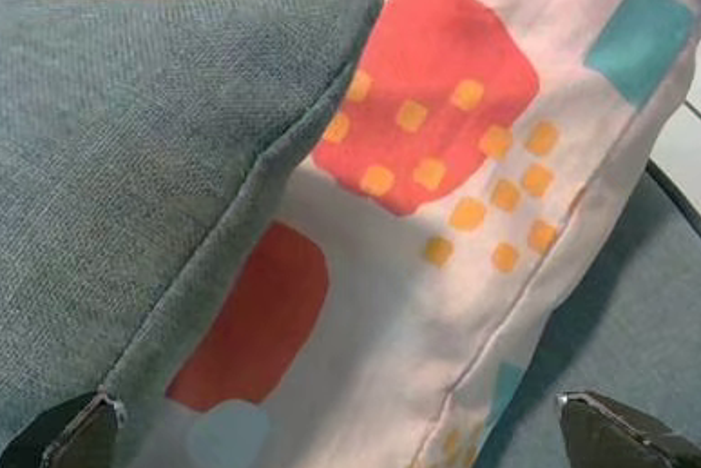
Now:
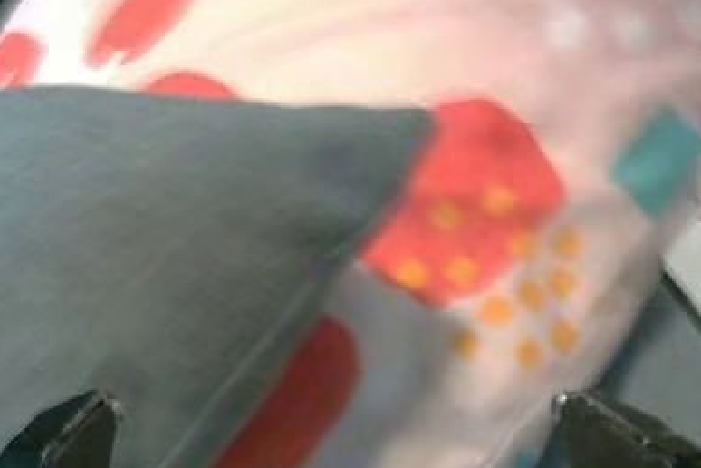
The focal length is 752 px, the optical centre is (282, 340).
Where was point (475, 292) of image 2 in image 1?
[445, 196]
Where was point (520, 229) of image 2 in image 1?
[491, 125]
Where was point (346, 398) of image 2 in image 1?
[317, 314]
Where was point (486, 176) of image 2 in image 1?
[451, 70]
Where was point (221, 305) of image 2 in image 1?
[156, 209]
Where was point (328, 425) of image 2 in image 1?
[299, 343]
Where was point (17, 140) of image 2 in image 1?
out of view
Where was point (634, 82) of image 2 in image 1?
out of view
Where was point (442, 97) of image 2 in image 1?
out of view
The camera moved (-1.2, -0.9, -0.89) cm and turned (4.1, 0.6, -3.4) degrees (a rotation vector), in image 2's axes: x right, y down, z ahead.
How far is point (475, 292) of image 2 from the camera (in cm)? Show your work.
In image 1: (445, 196)
Lens distortion: small
Without the rotation = (445, 196) rotated by (-4.1, -0.6, 3.4) degrees = (442, 261)
Shift in x = 442 - 475 = -33 px
Pixels from centre = 442 - 282 = 160 px
Depth = (focal length * move right - pixels from centre * move ahead) / shift = (752 * (-1.2) - 160 * (-0.89)) / (-33) = (-902.4 - (-142.4)) / (-33) = -760 / (-33) = 23.0 cm
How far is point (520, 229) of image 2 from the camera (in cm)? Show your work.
In image 1: (491, 125)
Lens distortion: small
Without the rotation = (491, 125) rotated by (-4.1, -0.6, 3.4) degrees = (490, 195)
Shift in y = 195 - 229 = -34 px
Pixels from centre = 195 - 340 = -145 px
Depth = (focal length * move down - pixels from centre * move ahead) / shift = (752 * (-0.9) - (-145) * (-0.89)) / (-34) = (-676.8 - 129.05) / (-34) = -805.85 / (-34) = 23.7 cm
